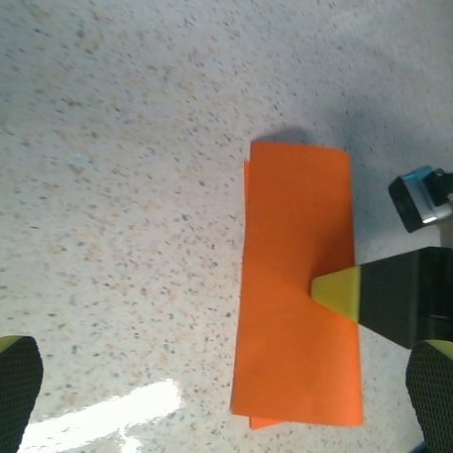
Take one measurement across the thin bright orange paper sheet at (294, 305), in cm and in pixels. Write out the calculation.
True span ≈ 19.6 cm
Edge pixels: (292, 145), (297, 421)
Span in the image = √((297 - 292)² + (421 - 145)²) = 276 px
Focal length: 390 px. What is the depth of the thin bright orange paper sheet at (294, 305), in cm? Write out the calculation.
Depth = focal length × true span / span in the image = 390 × 19.6 / 276 = 27.7 cm
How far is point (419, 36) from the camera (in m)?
0.487
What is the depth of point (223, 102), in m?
0.269
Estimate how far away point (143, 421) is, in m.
0.219
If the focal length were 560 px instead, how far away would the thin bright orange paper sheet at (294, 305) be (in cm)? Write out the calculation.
Depth = focal length × true span / span in the image = 560 × 19.6 / 276 = 39.8 cm
